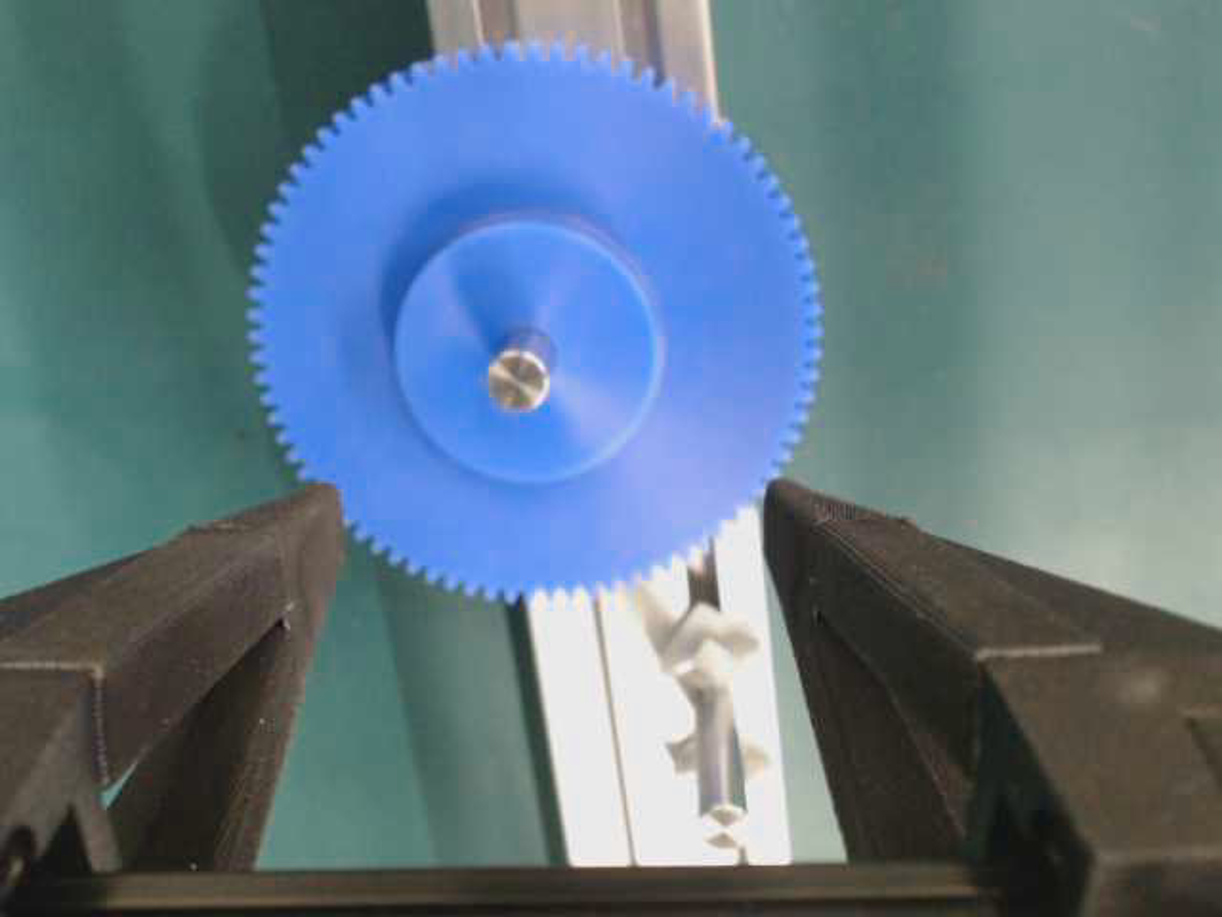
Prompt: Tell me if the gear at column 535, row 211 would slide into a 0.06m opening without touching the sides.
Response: No

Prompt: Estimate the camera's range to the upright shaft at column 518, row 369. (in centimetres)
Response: 22.8cm

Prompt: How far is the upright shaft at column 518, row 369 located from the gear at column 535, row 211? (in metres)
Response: 0.035m

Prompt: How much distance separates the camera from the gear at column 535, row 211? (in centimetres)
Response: 24.0cm

